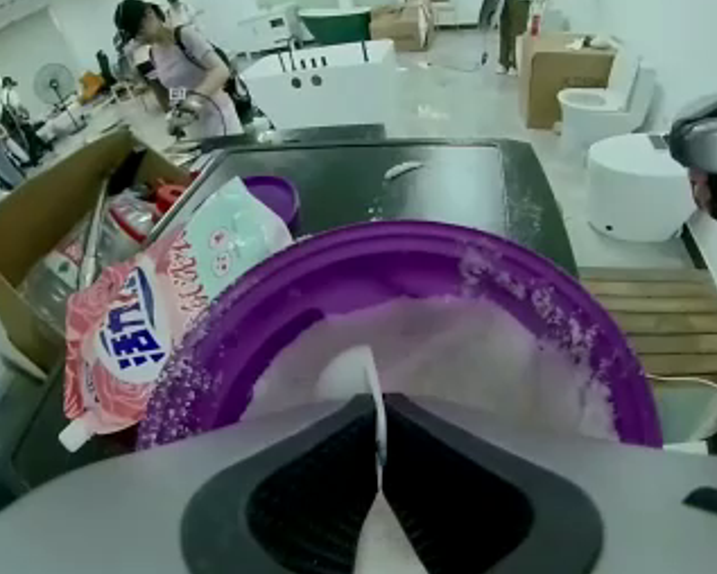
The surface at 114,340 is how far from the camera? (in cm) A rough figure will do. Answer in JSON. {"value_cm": 28}
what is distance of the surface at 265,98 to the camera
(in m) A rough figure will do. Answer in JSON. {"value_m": 2.72}
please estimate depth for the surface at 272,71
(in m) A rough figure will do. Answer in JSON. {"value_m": 2.60}
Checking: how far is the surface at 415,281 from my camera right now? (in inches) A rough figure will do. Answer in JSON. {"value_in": 6}
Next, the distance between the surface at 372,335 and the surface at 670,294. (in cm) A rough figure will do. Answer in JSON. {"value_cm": 171}
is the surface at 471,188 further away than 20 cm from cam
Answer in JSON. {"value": true}
